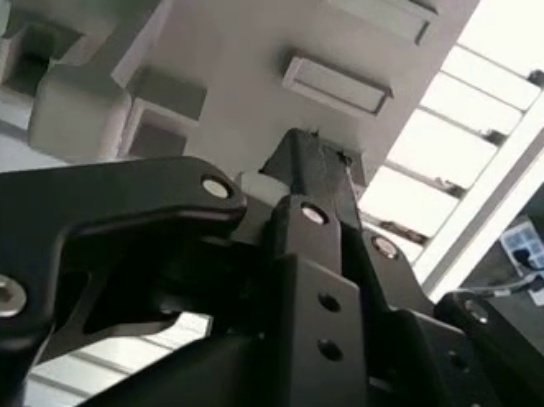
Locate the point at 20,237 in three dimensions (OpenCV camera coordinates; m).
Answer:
(-0.032, 0.004, 0.083)

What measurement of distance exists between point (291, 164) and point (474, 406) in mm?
79

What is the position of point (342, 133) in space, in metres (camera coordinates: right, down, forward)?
(0.039, -0.039, 0.365)

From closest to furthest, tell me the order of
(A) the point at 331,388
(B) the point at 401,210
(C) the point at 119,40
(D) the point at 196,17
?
(A) the point at 331,388 → (C) the point at 119,40 → (D) the point at 196,17 → (B) the point at 401,210

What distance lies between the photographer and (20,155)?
0.385 meters

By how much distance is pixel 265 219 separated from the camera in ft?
0.413

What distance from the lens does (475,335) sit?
0.116m

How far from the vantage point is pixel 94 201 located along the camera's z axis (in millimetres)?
97

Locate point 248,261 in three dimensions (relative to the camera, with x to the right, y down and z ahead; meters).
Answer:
(-0.004, 0.010, 0.116)

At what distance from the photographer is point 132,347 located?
1.535 feet

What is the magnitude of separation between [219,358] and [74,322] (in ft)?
0.087

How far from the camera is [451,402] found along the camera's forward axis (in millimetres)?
87

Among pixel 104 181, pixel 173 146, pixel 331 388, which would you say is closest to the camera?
pixel 331 388

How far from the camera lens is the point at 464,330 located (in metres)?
0.118

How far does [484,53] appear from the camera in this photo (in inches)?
13.63

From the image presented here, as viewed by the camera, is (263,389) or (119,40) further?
(119,40)

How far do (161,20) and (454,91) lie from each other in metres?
0.161

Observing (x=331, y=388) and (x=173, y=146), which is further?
(x=173, y=146)

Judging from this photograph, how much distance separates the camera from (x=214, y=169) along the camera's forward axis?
0.123m

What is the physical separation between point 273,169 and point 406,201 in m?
0.248

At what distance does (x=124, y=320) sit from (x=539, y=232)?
1415 mm

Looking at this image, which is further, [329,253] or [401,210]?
[401,210]

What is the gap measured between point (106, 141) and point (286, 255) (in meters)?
0.131
